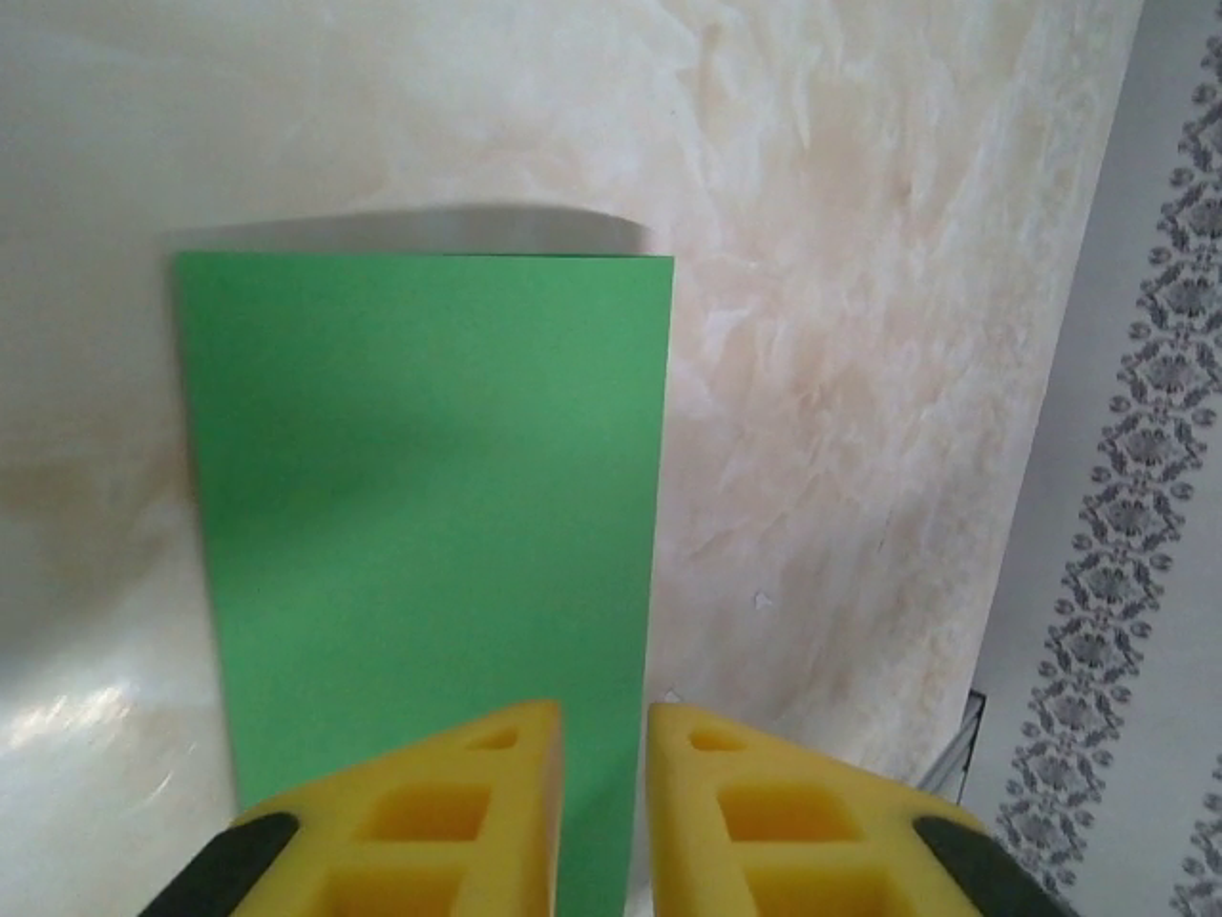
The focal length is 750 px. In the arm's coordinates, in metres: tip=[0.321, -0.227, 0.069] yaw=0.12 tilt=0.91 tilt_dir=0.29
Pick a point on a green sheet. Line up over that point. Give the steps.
Green sheet: at (426, 434)
Where the gripper would land: (370, 615)
Error right in the image ≈ 0.013 m
Error up in the image ≈ 0.029 m
Image right, in the arm's axes = (cos(yaw), sin(yaw)) = (cos(0.12), sin(0.12)) = (0.993, 0.120)
Image up, in the arm's axes = (-sin(yaw), cos(yaw)) = (-0.120, 0.993)
Move = error right * image right + error up * image up = 0.013 * (0.993, 0.120) + 0.029 * (-0.120, 0.993) = (0.009, 0.030) m
New position = tip + move = (0.321, -0.227) + (0.009, 0.030) = (0.330, -0.197) m
Length of the move = sqrt(0.009^2 + 0.030^2) = 0.031 m
Lined up before the move (within 0.02 m)? 0.031 >= 0.02, so no
